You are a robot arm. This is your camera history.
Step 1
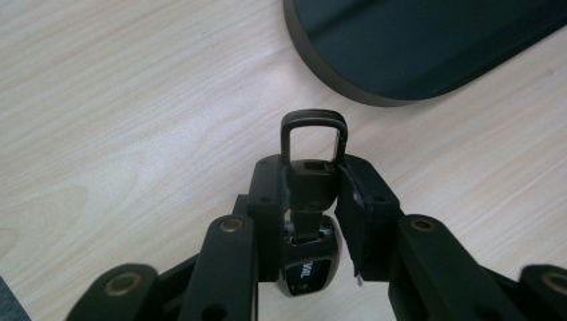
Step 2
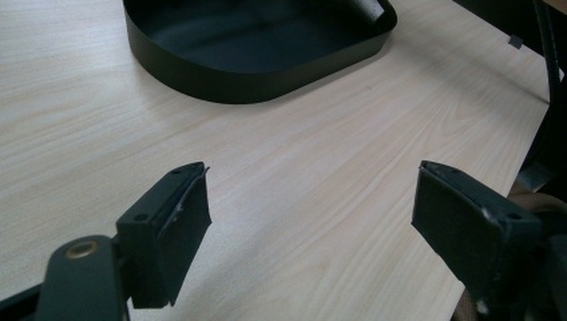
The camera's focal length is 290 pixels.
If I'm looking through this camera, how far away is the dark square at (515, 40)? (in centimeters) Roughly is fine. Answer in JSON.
{"answer_cm": 48}
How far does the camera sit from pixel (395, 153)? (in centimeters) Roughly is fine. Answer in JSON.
{"answer_cm": 23}
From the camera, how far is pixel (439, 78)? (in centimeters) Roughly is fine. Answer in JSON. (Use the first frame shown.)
{"answer_cm": 21}
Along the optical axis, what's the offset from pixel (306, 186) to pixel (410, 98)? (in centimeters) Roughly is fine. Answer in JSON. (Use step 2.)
{"answer_cm": 10}
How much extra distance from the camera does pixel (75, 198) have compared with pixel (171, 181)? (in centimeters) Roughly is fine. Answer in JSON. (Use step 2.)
{"answer_cm": 6}
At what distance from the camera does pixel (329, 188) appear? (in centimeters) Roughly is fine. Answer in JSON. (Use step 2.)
{"answer_cm": 19}
